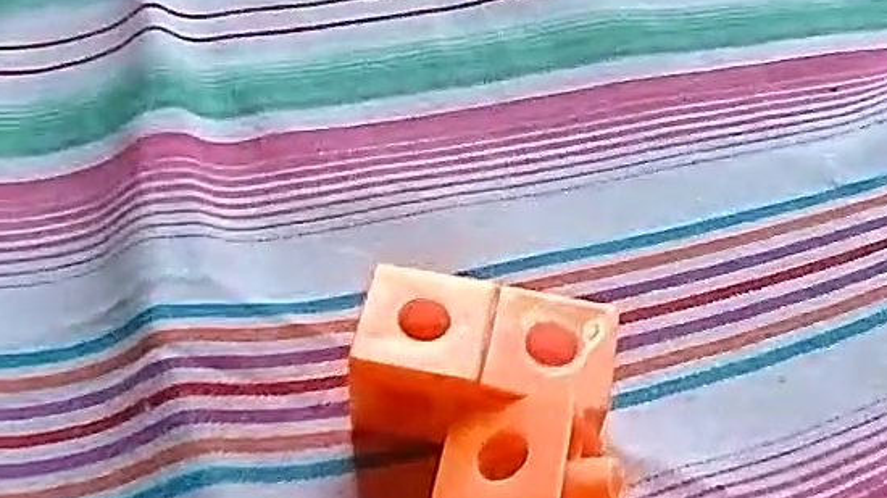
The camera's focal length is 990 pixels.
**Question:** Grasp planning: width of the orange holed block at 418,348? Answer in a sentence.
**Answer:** The width across the orange holed block at 418,348 works out to 1.9cm.

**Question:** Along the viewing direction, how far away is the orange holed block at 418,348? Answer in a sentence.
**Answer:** The image puts the orange holed block at 418,348 at a depth of 14.5cm.

